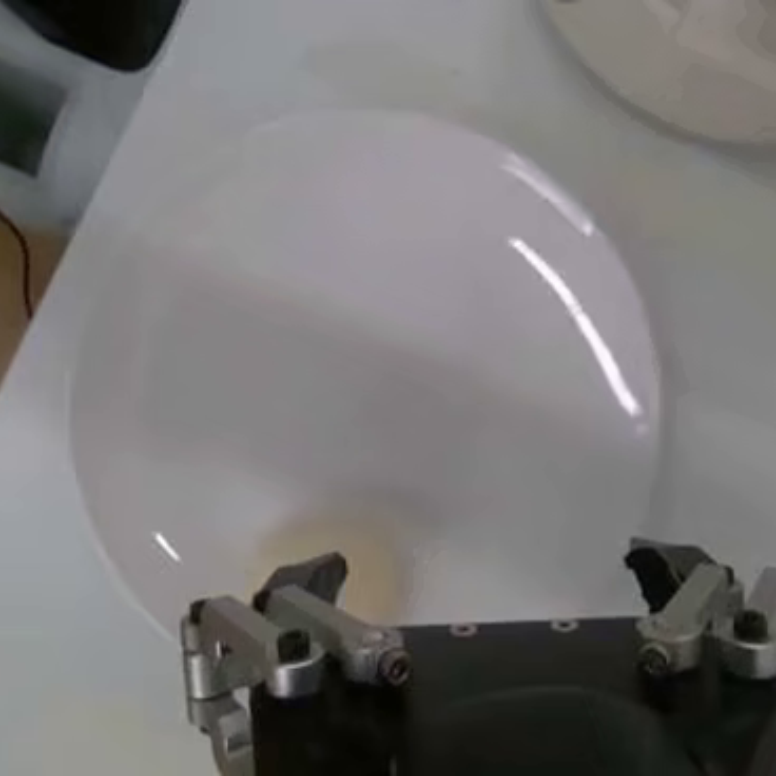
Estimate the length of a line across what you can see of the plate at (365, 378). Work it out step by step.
Physical span ≈ 31.3 cm
Edge pixels: (73, 380), (655, 357)
Span in the image = √((655 − 73)² + (380 − 357)²) = 582 px
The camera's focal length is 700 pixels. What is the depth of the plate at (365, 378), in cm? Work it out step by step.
Distance = focal length × physical span ÷ span in the image = 700 × 31.3 ÷ 582 = 37.6 cm
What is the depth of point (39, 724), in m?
0.357
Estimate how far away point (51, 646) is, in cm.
36.0
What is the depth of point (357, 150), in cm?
38.0
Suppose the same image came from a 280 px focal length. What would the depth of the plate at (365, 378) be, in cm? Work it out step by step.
Distance = focal length × physical span ÷ span in the image = 280 × 31.3 ÷ 582 = 15.1 cm
